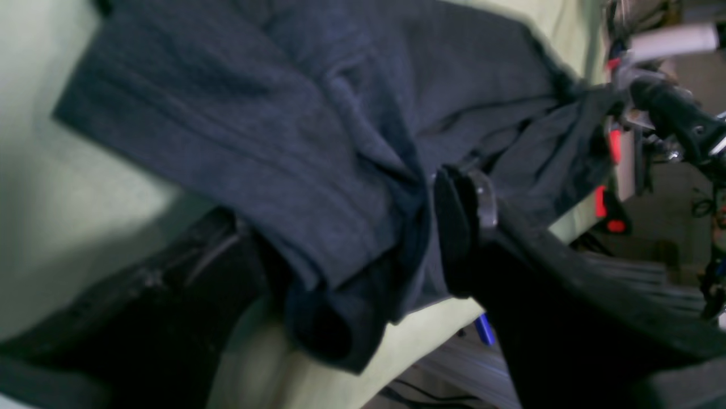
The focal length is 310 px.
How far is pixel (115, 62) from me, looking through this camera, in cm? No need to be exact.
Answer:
About 8 cm.
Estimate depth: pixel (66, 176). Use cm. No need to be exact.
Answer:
About 8 cm.
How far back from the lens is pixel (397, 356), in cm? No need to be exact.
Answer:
About 17 cm.
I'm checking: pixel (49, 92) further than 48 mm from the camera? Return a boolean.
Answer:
True
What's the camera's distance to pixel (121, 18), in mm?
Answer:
About 83 mm.
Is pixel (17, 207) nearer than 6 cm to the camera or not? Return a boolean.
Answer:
False
